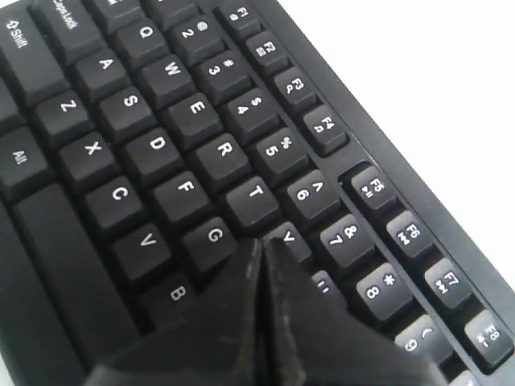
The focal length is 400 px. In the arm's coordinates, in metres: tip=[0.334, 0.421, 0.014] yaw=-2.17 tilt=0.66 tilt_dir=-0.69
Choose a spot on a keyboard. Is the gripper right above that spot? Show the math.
Keyboard: pixel (162, 153)
Spot straight below the gripper: (261, 288)
Error right in the image ≈ -0.035 m
Error up in the image ≈ 0.044 m
Image right, in the arm's axes = (cos(yaw), sin(yaw)) = (cos(-2.17), sin(-2.17)) = (-0.564, -0.826)
Image up, in the arm's axes = (-sin(yaw), cos(yaw)) = (0.826, -0.564)
Move = error right × image right + error up × image up = -0.035 × (-0.564, -0.826) + 0.044 × (0.826, -0.564) = (0.056, 0.004) m
Target = tip + move = (0.334, 0.421) + (0.056, 0.004) = (0.390, 0.425) m
Distance to move = √(0.056² + 0.004²) = 0.056 m
Lined up (within 0.02 m)? 0.056 ≥ 0.02, so no
